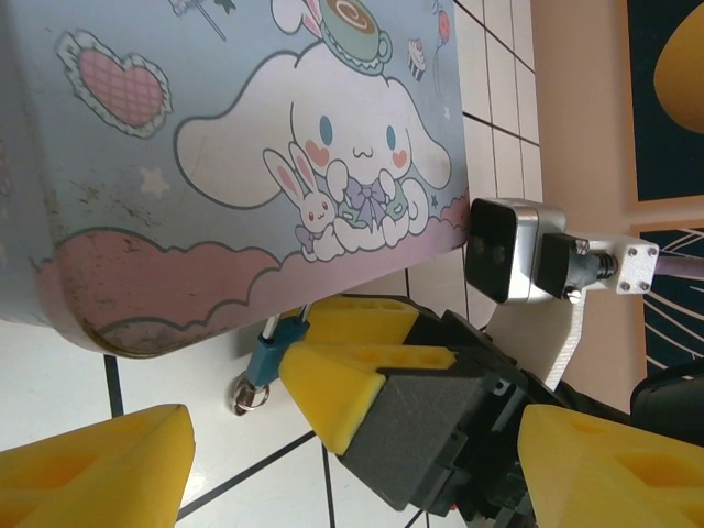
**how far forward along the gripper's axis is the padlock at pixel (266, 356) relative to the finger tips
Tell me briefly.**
Roughly 3 inches.

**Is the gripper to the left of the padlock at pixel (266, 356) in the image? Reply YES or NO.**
NO

